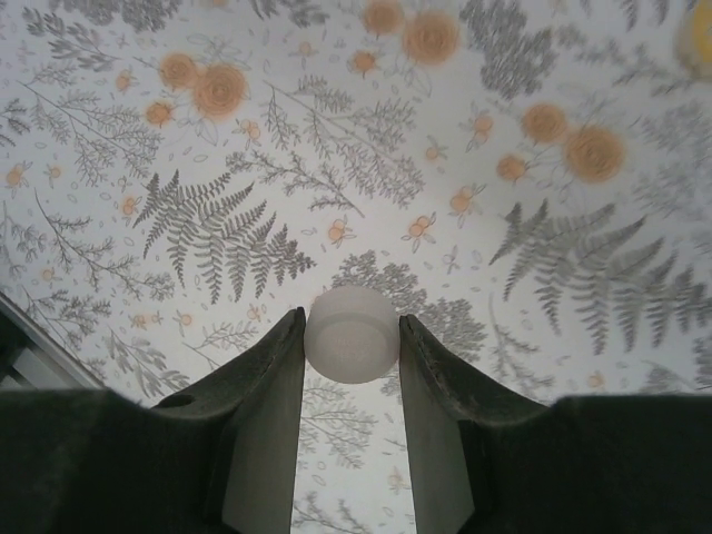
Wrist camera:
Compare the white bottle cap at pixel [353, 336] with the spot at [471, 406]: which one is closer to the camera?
spot at [471, 406]
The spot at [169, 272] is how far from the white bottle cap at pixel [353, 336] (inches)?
10.6
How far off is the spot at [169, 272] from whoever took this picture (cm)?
35.7
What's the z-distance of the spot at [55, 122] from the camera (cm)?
38.0
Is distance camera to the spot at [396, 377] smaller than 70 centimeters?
yes
